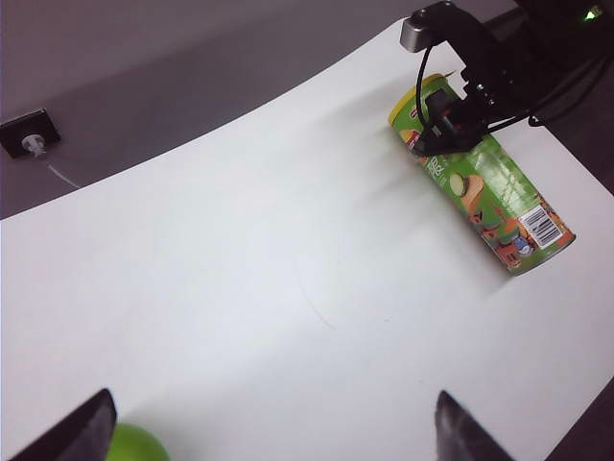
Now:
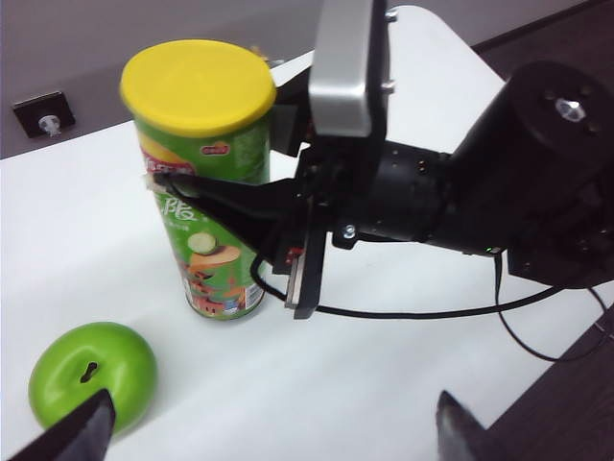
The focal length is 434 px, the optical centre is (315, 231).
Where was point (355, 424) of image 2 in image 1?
out of view
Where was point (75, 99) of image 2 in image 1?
[58, 116]
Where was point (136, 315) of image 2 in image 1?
[143, 397]
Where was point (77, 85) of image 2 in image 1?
[60, 102]
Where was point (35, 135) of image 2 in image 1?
[18, 156]
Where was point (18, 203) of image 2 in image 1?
[8, 275]
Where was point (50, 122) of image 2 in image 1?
[33, 142]
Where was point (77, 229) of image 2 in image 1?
[73, 301]
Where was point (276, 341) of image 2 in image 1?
[293, 416]
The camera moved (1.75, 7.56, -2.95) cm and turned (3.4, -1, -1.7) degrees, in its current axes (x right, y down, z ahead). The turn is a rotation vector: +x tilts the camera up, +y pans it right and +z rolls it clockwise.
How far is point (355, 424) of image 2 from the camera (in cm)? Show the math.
Match in image 1: out of view, so can't triangulate
Depth ≈ 35.6 cm
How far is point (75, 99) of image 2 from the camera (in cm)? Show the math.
Match in image 1: (58, 116)
Lens distortion: small
With the camera's turn undone = (58, 116) rotated by (-3.4, 1, 1.7) degrees = (75, 137)
Disparity in y = 137 - 99 = 38 px
Pixels from centre = 137 - 231 = -94 px
Depth = (focal length × move down - pixels from centre × move ahead) / disparity = (434 × 7.56 - (-94) × (-2.95)) / 38 = (3281.04 - 277.3) / 38 = 3003.74 / 38 = 79.0 cm
